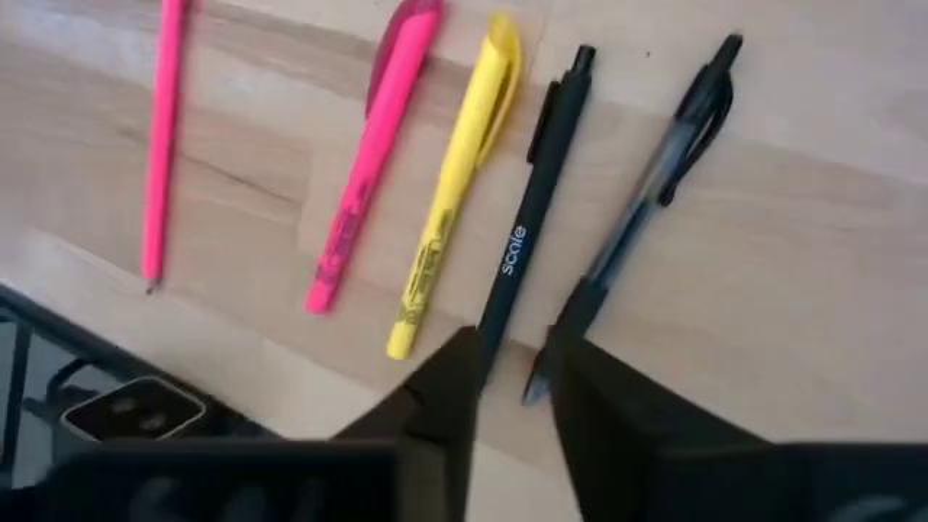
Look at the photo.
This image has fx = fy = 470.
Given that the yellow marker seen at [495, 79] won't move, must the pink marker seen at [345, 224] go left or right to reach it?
Right.
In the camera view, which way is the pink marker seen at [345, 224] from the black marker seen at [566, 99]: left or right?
Left.
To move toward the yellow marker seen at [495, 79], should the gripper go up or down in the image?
Up.
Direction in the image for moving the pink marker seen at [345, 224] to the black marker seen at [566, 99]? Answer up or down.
Up.
